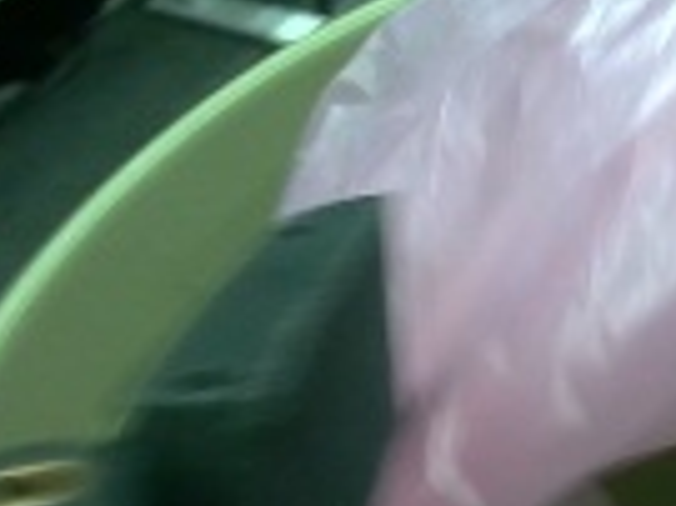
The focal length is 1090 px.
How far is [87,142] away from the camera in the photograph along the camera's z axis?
203.9 cm

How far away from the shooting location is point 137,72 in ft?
7.016

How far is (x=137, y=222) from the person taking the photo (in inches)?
9.33

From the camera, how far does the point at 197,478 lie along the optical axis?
0.256 ft

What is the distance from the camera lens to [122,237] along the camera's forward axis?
0.235 metres

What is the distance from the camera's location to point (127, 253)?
235 millimetres

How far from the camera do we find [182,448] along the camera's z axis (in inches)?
3.06

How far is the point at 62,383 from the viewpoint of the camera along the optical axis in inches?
8.81
